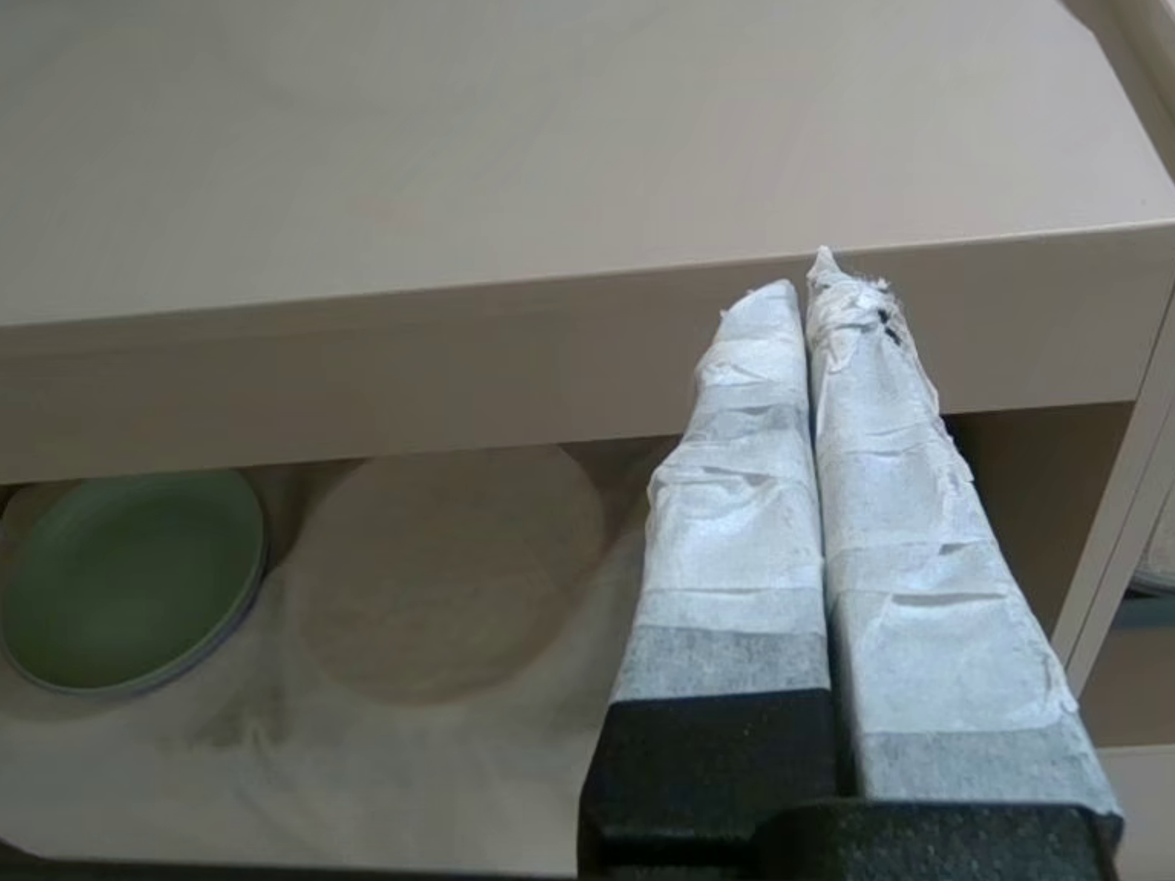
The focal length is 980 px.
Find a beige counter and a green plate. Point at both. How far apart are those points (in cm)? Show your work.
Beige counter: pixel (428, 141), depth ≈ 34.0 cm
Green plate: pixel (129, 578), depth ≈ 72.6 cm
Difference across the image ≈ 41.5 cm
Depth difference = 72.6 - 34.0 = 38.6 cm
Distance = √(difference across the image² + depth difference²) = √(41.5² + 38.6²) = 56.7 cm
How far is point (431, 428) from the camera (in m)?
0.348
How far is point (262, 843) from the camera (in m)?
0.705
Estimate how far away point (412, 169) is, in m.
0.331
